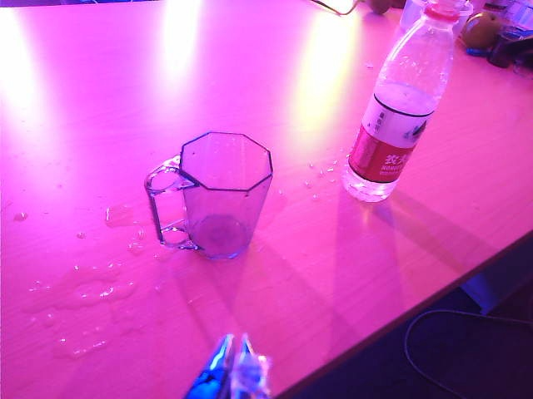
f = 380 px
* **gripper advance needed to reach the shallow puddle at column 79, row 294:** 17.8 cm
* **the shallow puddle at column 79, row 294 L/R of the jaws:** Left
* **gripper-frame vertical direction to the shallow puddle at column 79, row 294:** Down
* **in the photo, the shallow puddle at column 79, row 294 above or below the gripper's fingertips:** Above
